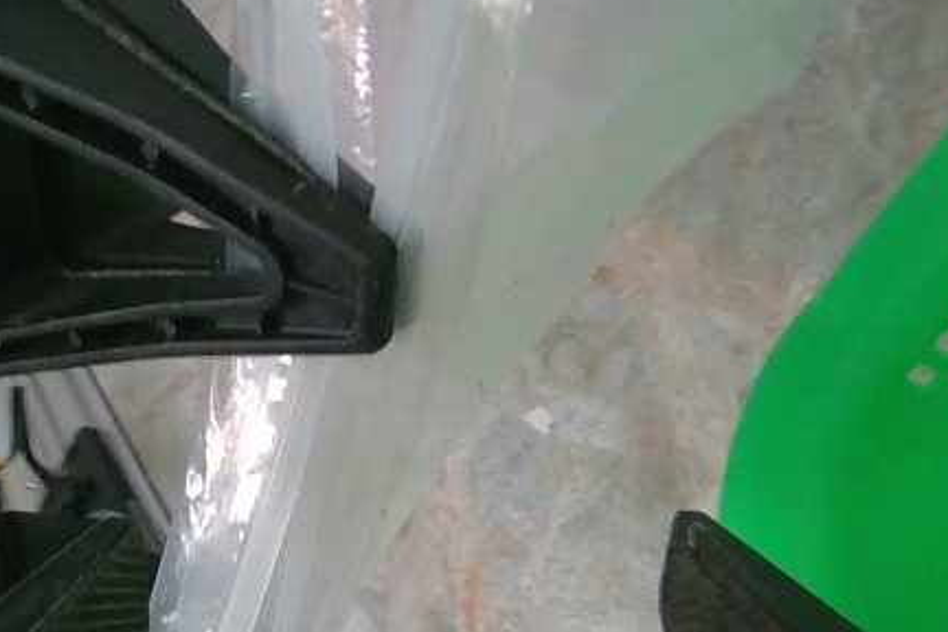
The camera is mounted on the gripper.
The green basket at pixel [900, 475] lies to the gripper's right.
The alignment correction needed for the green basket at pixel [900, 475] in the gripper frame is 9.3 cm to the right and 3.5 cm down.
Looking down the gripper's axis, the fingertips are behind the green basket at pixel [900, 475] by 5.5 cm.
